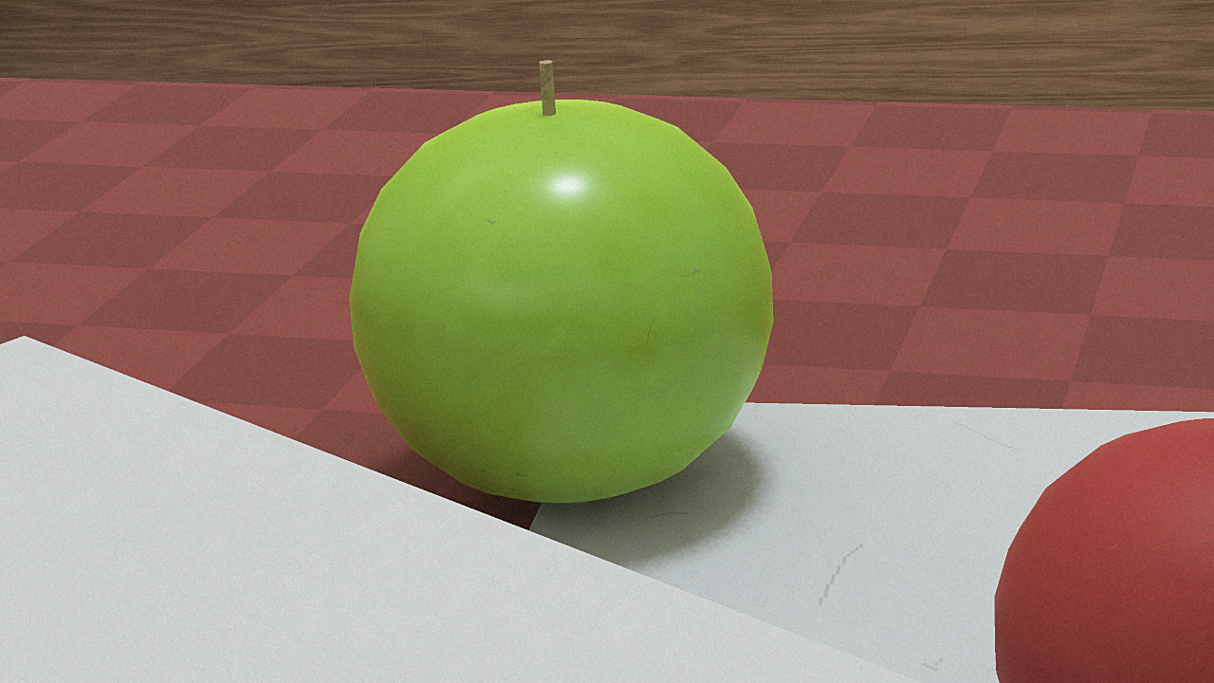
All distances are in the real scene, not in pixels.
* **point 539,464 / point 581,663 distance:** 14.2 cm
* **point 490,364 compared to point 207,579, nearer:** point 207,579
* **point 581,663 depth value:** 33.8 cm
